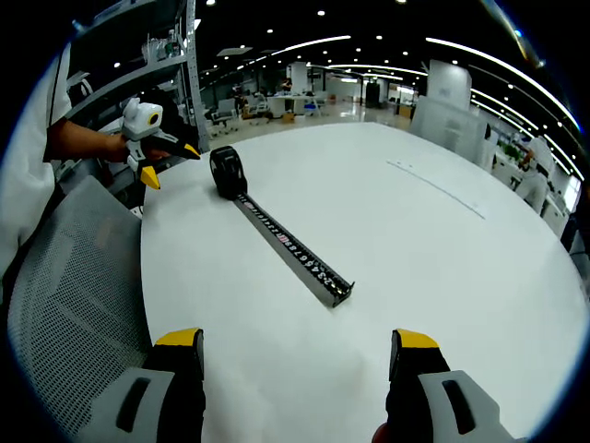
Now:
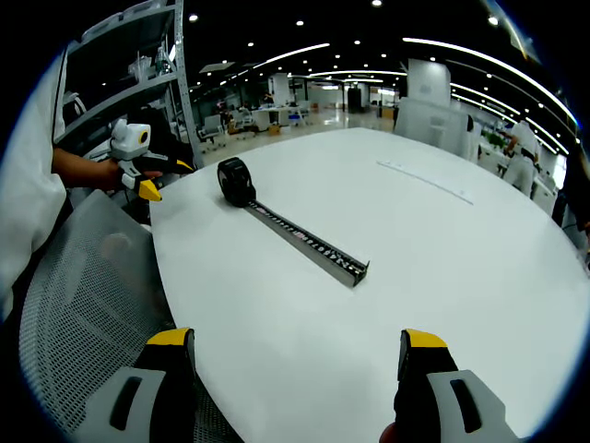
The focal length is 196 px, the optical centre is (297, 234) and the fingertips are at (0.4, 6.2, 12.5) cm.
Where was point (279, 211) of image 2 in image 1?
[267, 208]
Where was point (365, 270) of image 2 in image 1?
[349, 291]
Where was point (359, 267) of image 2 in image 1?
[342, 287]
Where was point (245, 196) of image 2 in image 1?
[235, 188]
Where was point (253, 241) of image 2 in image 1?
[234, 240]
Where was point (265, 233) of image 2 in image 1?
[250, 232]
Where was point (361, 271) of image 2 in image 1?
[344, 292]
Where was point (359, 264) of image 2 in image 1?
[343, 282]
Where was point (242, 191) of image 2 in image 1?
[232, 183]
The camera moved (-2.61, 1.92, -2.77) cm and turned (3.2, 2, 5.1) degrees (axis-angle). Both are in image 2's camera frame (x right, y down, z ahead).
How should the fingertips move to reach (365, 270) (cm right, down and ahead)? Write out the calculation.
In image 1: (349, 291)
Lens distortion: small
Corrected for the turn = (349, 291) rotated by (-3.2, -2, -5.1) degrees = (348, 298)
Disparity in y = 298 - 270 = 28 px
Pixels from centre = 298 - 234 = 64 px
Depth = (focal length * move down - pixels from centre * move ahead) / disparity = (196 * 1.92 - 64 * (-2.77)) / 28 = (376.32 - (-177.28)) / 28 = 553.6 / 28 = 19.8 cm
Right of the camera ~ 7.3 cm
Down from the camera ~ 3.9 cm
Offset = (right, down, depth) - fingertips = (7.3, 3.9, 19.8) - (0.4, 6.2, 12.5) = (6.9, -2.3, 7.3) cm
Would the fingertips close on that exact spot? no
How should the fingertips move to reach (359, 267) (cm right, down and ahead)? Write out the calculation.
In image 1: (342, 287)
Lens distortion: small
Corrected for the turn = (342, 287) rotated by (-3.2, -2, -5.1) degrees = (341, 294)
Disparity in y = 294 - 267 = 27 px
Pixels from centre = 294 - 234 = 60 px
Depth = (focal length * move down - pixels from centre * move ahead) / disparity = (196 * 1.92 - 60 * (-2.77)) / 27 = (376.32 - (-166.2)) / 27 = 542.52 / 27 = 20.1 cm
Right of the camera ~ 6.7 cm
Down from the camera ~ 3.6 cm
Offset = (right, down, depth) - fingertips = (6.7, 3.6, 20.1) - (0.4, 6.2, 12.5) = (6.3, -2.6, 7.6) cm
Would the fingertips close on that exact spot? no
